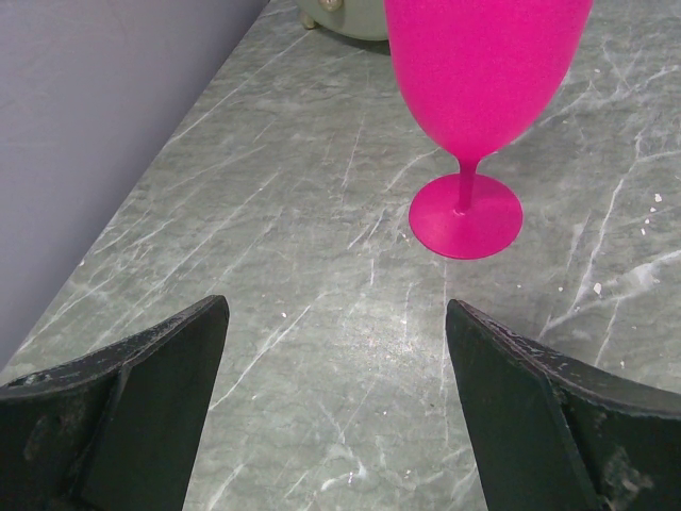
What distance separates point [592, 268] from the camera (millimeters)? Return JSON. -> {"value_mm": 248}
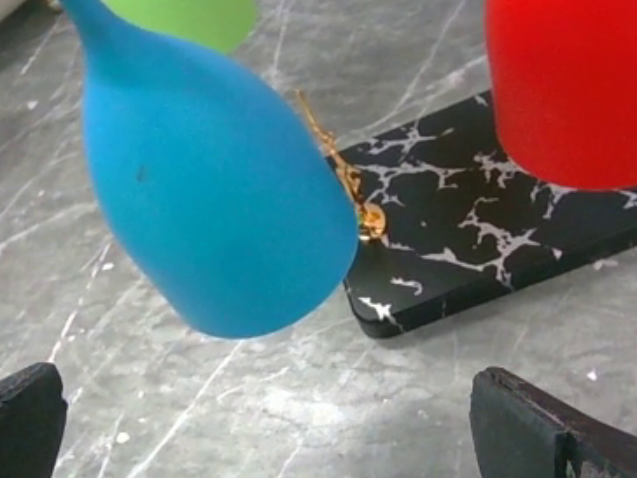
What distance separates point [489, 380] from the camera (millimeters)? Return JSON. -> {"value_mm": 134}
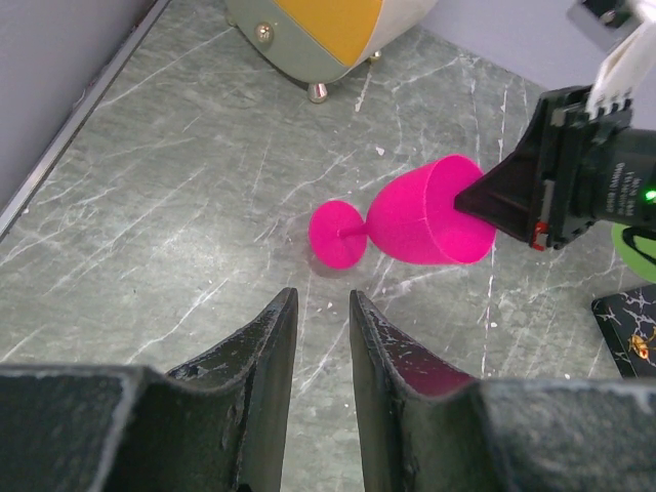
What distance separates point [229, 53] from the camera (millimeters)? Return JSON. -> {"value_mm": 513}
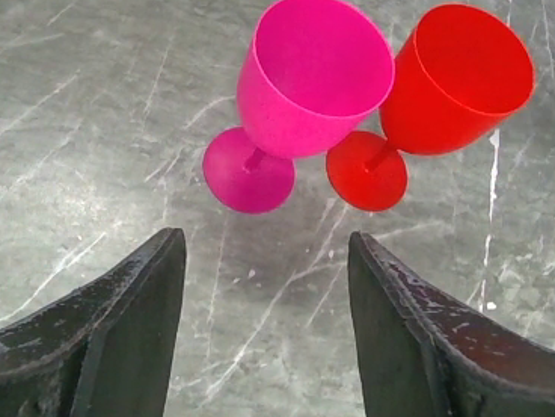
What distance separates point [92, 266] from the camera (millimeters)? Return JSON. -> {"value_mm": 410}
